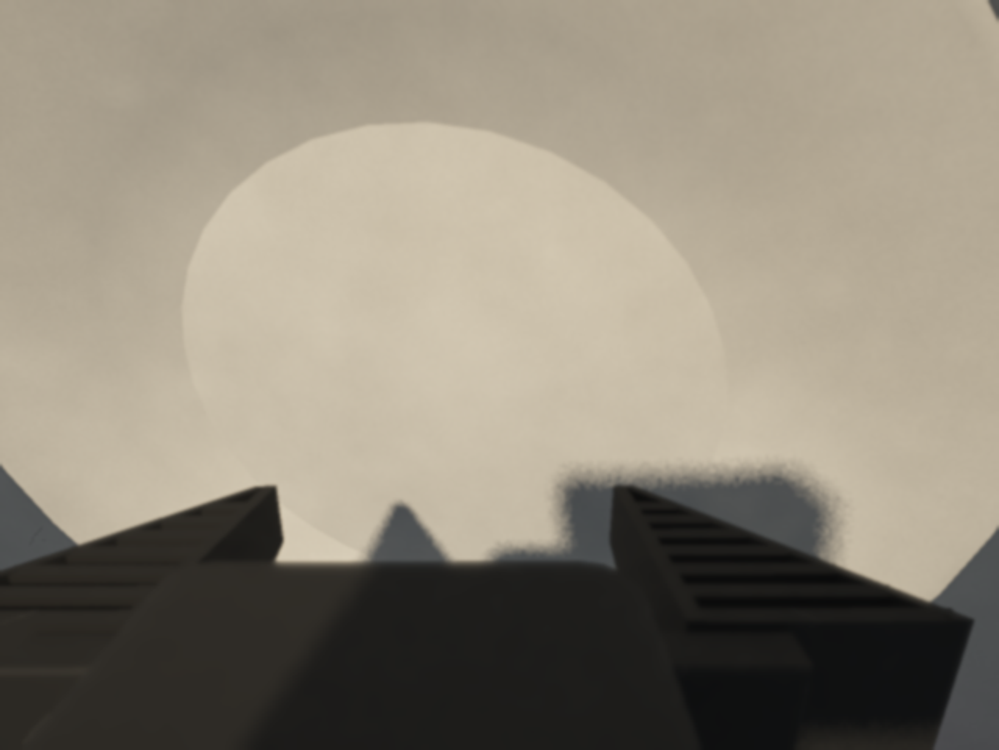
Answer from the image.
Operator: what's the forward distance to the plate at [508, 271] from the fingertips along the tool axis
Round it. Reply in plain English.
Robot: Around 3 centimeters forward.
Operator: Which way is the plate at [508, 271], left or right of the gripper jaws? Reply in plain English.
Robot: Pretty sure it's right.
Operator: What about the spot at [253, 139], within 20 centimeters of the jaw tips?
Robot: Yes
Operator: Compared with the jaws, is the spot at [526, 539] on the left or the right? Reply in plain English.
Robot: For the spot at [526, 539], it's right.
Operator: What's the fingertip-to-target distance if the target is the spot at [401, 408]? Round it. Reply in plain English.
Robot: Roughly 5 centimeters.
